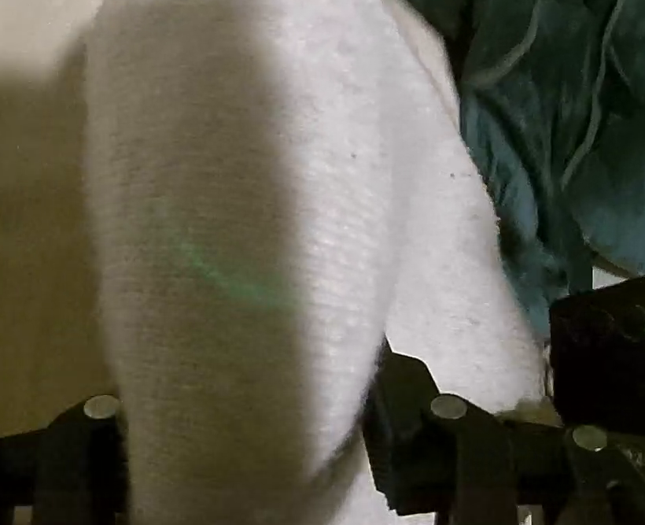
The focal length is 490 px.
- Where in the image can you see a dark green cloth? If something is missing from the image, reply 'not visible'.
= x=543, y=8
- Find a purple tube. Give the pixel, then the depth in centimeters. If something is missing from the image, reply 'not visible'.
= not visible
